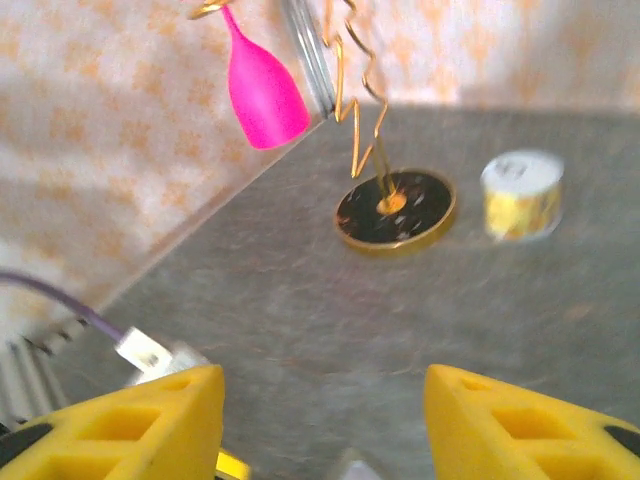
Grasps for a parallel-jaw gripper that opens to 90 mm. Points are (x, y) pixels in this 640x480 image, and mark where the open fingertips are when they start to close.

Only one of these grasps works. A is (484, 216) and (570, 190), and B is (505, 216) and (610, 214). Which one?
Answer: A

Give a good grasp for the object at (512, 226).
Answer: [[476, 198], [569, 193]]

